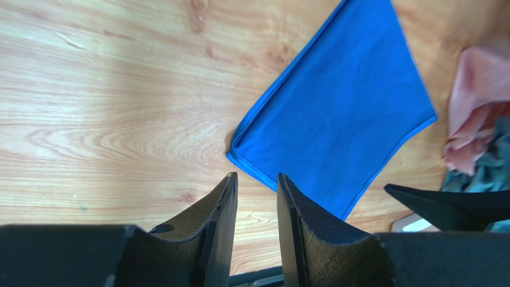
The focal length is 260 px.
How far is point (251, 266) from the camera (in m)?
0.345
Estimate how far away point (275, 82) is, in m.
0.264
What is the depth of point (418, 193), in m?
0.260
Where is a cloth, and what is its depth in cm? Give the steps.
Pixel: (480, 92)
Opposite edges: (471, 175), (487, 42)
Apparent span = sqrt((487 - 471)^2 + (175 - 42)^2) = 134 px
Actual span ≈ 22.9 cm
Depth = focal length * actual span / apparent span = 260 * 22.9 / 134 = 44.4 cm
